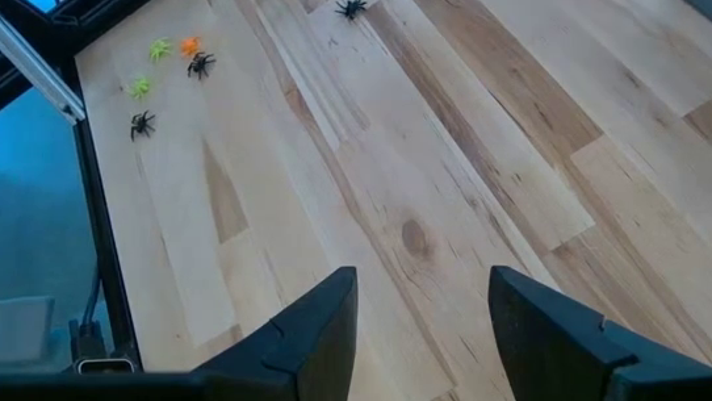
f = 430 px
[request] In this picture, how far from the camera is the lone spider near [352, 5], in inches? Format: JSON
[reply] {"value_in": 16.4}
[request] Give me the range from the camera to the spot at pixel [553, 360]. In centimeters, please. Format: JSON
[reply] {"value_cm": 7.0}
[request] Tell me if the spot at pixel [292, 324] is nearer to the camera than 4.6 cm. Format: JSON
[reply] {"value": false}
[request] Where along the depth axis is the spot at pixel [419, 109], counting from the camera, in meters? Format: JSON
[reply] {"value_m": 0.349}
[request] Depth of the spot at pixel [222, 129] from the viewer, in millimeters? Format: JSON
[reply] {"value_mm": 425}
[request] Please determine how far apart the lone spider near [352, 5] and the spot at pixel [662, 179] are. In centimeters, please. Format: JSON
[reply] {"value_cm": 31.0}
